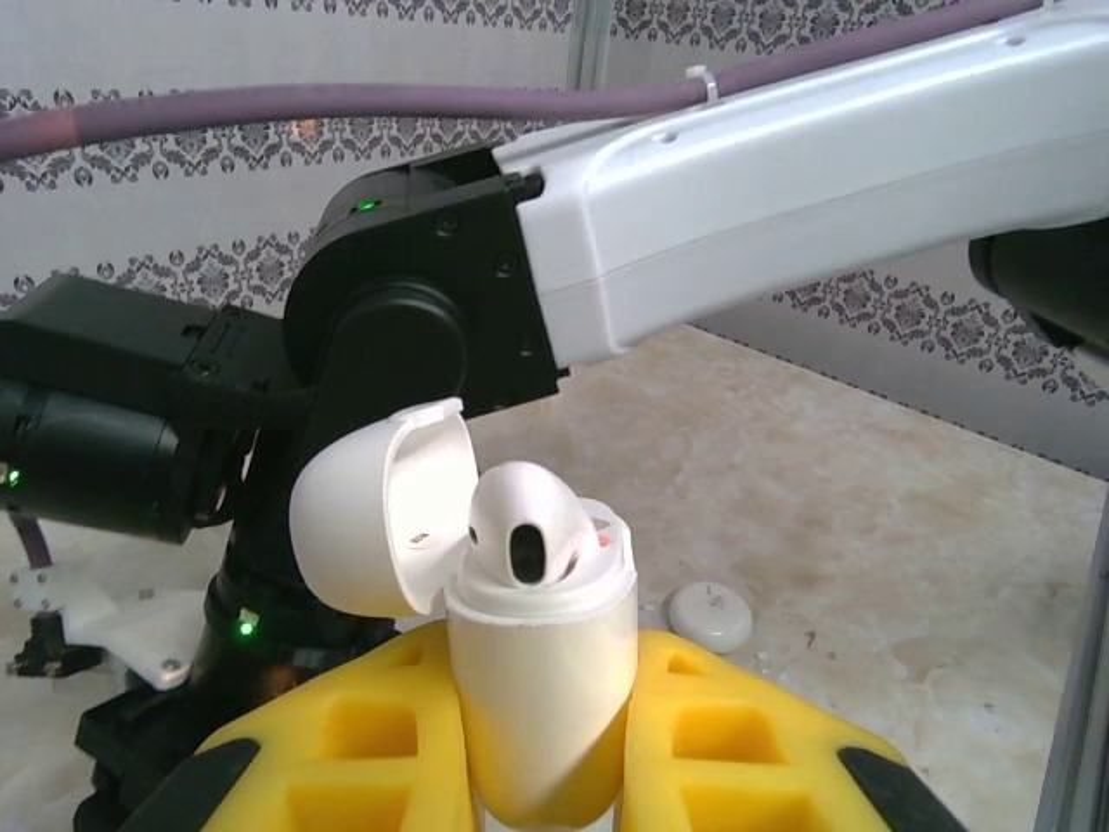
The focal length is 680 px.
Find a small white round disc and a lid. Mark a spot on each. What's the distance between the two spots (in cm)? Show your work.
Small white round disc: pixel (711, 614), depth ≈ 40.4 cm
Lid: pixel (378, 507), depth ≈ 6.9 cm
Offset across the image ≈ 15.7 cm
Depth offset = 40.4 − 6.9 = 33.5 cm
Total distance = √(offset across the image² + depth offset²) = √(15.7² + 33.5²) = 37.0 cm
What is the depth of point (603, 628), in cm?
6.8
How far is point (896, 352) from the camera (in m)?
0.77
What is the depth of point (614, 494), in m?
0.53
